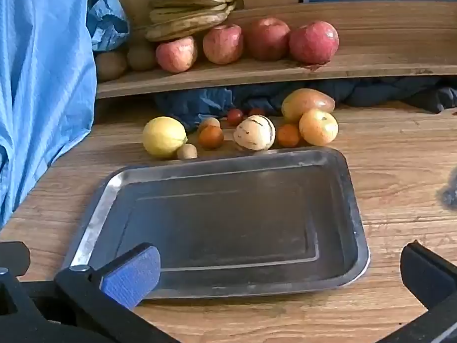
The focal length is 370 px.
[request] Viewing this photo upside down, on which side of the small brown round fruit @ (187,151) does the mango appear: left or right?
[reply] Left
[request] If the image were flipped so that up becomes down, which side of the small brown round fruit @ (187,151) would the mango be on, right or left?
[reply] Right
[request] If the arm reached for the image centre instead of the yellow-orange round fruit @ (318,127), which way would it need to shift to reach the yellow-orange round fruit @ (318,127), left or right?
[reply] Right
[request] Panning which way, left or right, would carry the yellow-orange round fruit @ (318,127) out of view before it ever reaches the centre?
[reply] Left
